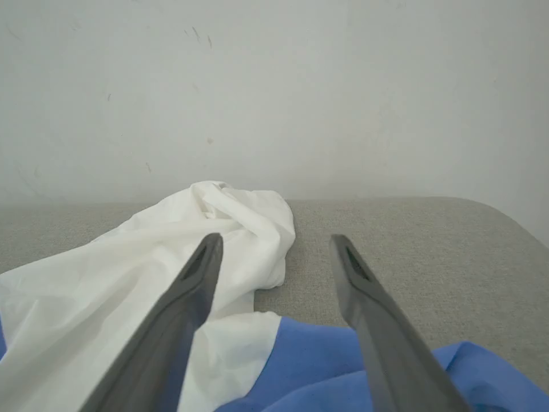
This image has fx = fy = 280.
Pixel (513, 335) further away than pixel (194, 135)?
Answer: no
How far is pixel (344, 348) from where the picture was taken?
Answer: approx. 18.3 cm
Depth-wise, pixel (204, 127) or pixel (176, 383): which comes first?
Answer: pixel (176, 383)
From this vantage point, how far off is pixel (115, 197)?
Answer: approx. 57.0 cm
please estimate depth for pixel (28, 203)
Answer: approx. 58.6 cm
How far are pixel (513, 335) and pixel (176, 383) from each other?
Answer: approx. 26.8 cm
Say how far pixel (28, 203) is from pixel (344, 348).
Answer: approx. 70.1 cm
